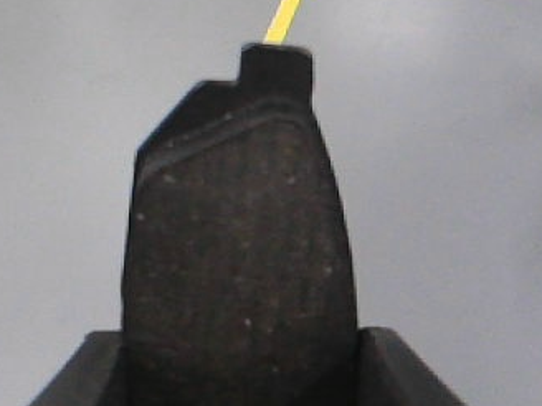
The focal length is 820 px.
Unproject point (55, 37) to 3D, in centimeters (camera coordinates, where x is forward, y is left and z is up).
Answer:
(238.8, 63.8, 49.2)

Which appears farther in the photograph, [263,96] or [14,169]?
[14,169]

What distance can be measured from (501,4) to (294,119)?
2.61 m

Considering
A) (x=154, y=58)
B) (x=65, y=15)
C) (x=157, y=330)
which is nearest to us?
(x=157, y=330)

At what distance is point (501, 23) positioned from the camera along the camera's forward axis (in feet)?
8.04

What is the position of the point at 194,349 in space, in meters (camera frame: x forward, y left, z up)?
(0.121, 0.011, -0.022)

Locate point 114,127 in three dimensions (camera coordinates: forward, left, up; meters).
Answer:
(2.002, 0.387, 0.186)

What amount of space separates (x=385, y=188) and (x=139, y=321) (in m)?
1.73

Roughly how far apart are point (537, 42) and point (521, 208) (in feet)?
2.60

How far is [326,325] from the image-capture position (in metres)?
0.12

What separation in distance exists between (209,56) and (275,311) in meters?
2.21

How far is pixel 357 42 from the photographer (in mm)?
2368

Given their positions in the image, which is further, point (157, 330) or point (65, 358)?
point (65, 358)

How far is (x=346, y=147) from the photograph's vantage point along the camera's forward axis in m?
1.95

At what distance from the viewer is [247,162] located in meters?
0.12

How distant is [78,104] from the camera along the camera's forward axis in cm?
208.7

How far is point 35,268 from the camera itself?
5.261 feet

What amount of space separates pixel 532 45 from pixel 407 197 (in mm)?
829

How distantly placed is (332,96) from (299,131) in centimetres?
203.1

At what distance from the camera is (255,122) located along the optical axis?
0.12 m

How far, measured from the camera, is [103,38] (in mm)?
2383

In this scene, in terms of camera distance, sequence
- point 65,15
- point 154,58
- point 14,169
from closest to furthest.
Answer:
1. point 14,169
2. point 154,58
3. point 65,15

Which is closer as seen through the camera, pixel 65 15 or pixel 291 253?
pixel 291 253
